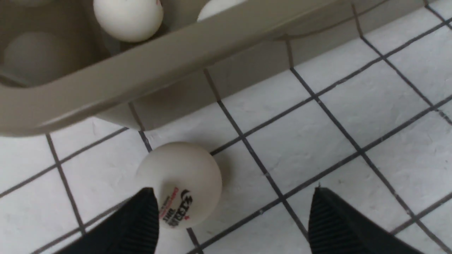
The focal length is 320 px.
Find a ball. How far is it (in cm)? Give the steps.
Location: (178, 169)
Endpoints: (162, 145), (202, 221)
Size in pixels = √((202 − 162)² + (221 − 145)²) = 86 px
Real size ≈ 3.9 cm
Distance = focal length × real size ÷ size in pixels = 320 × 3.9 ÷ 86 = 14.5 cm
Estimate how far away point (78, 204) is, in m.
0.17
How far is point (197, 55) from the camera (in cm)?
9.3
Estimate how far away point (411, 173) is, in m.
0.16
